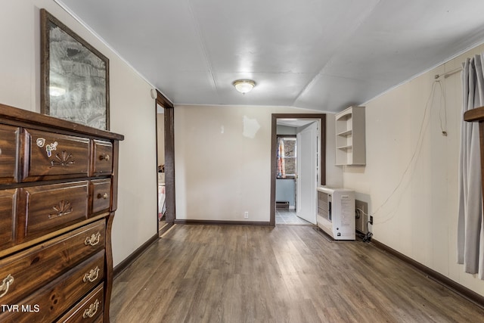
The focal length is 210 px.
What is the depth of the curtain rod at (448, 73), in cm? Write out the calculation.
Endpoints: (433, 78), (462, 69)
Physical size ≈ 28.2 cm
Apparent size = √((462 − 433)² + (78 − 69)²) = 30 px
Distance = focal length × physical size ÷ apparent size = 210 × 28.2 ÷ 30 = 197.4 cm
